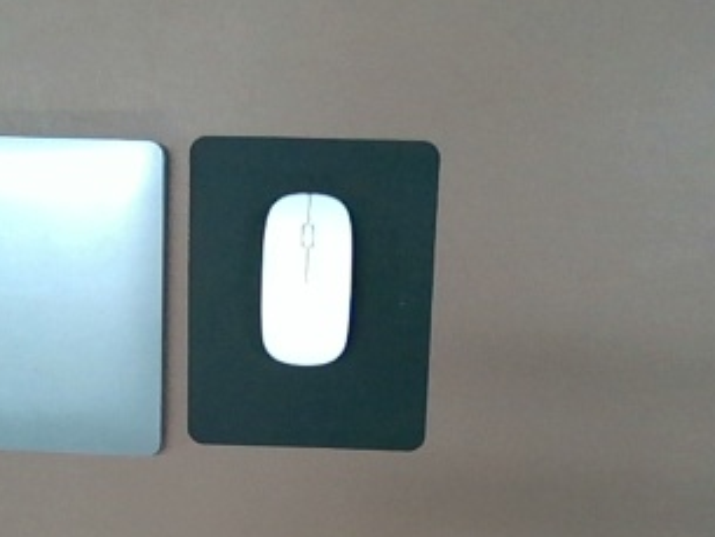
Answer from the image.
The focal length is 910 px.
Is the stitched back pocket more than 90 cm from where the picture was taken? No stitched back pocket in this image.
what is distance between the mouse seen at (305, 277) and the spot at pixel (390, 406)
Measure in cm. Digits only. 10.7
Find the distance between the spot at pixel (287, 458) and the camera. Measure in cm. Digits only. 62.1
What distance separates the spot at pixel (561, 118) from the camera (cm)? Digits only. 61.7
